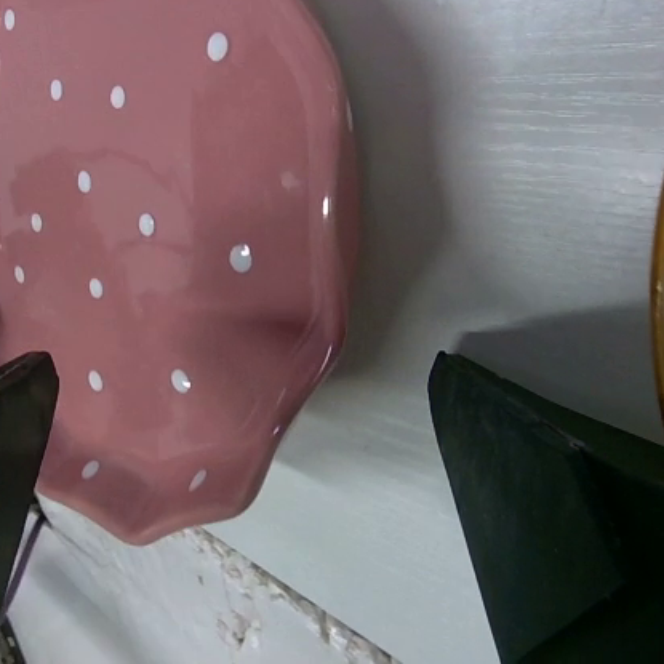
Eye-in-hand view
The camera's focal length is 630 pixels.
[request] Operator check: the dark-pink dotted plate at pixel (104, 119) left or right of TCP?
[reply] Pretty sure it's left.
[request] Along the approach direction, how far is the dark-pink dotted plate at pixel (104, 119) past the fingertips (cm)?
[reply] 9 cm along the approach axis.
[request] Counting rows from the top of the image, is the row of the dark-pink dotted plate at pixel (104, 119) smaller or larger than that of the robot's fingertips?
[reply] The row number is smaller for the dark-pink dotted plate at pixel (104, 119).
